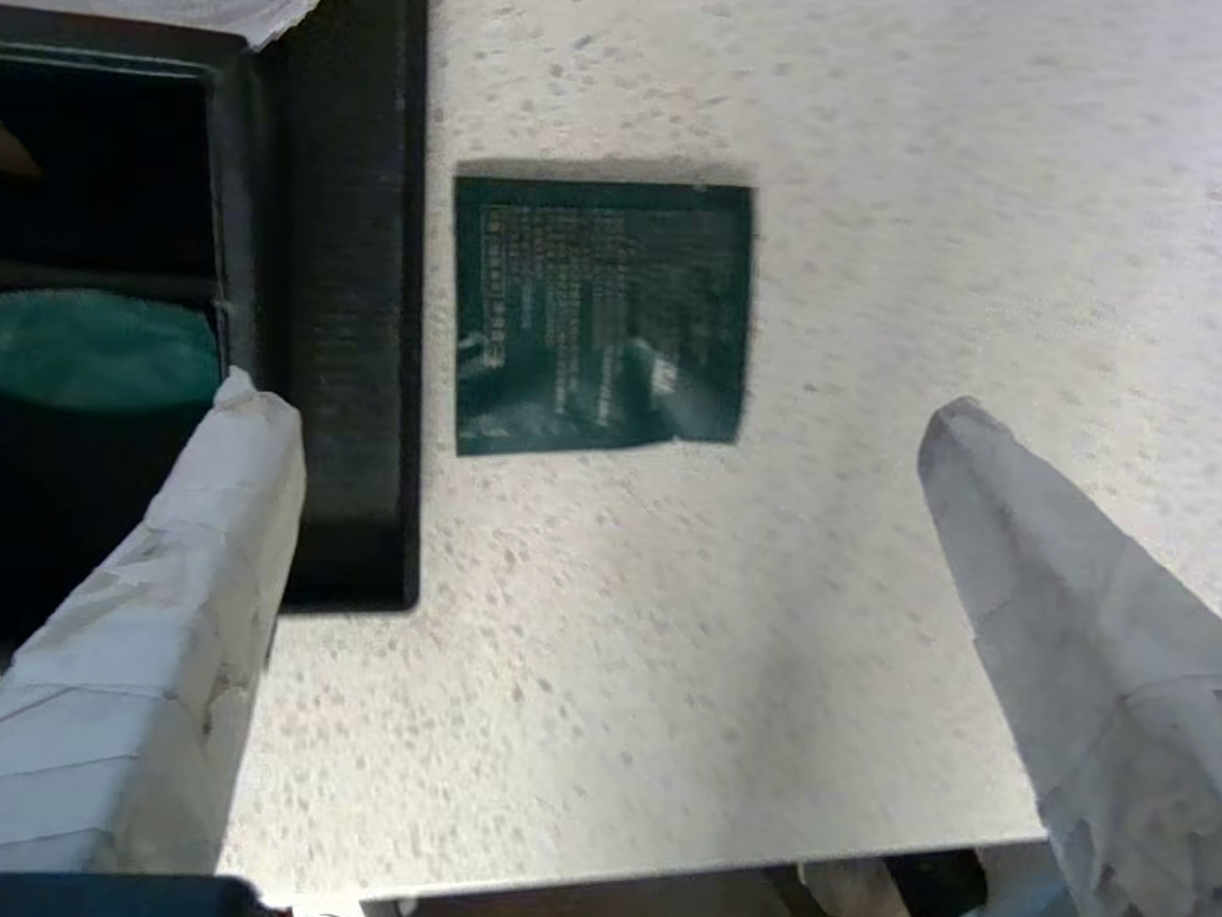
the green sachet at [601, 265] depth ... 23.0 cm
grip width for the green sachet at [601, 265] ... 7.7 cm
